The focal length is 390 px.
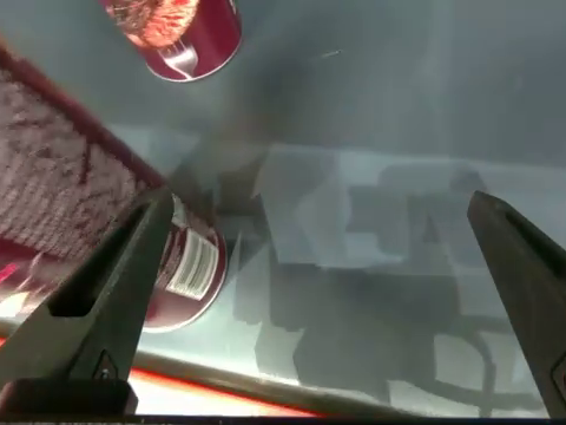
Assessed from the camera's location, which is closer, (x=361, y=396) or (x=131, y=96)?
(x=361, y=396)

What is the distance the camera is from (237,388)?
18.1 cm

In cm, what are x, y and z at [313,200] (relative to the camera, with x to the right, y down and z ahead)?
(1.6, -0.6, 20.6)

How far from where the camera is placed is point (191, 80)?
0.254 m

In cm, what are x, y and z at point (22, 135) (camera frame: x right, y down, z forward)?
(-6.0, -1.8, 9.0)

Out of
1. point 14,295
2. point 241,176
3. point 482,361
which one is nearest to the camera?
point 14,295

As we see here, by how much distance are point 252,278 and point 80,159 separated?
111 millimetres

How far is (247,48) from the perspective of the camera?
0.834 ft

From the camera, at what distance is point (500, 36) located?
0.217 meters

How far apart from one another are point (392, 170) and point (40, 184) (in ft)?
0.524

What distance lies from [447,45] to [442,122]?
0.176 feet

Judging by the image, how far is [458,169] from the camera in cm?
19.5

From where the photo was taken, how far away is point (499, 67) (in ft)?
0.690

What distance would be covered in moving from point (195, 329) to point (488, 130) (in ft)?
0.607

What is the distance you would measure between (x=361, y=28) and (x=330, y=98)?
0.178ft

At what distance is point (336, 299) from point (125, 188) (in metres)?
0.111

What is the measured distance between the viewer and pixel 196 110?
245mm

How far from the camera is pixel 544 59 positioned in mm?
207

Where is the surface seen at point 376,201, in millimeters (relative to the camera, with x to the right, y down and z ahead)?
(49, -6, 198)

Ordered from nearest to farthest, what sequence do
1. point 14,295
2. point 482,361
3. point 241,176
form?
1. point 14,295
2. point 482,361
3. point 241,176

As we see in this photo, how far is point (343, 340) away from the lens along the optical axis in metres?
0.178

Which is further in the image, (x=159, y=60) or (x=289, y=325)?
(x=159, y=60)
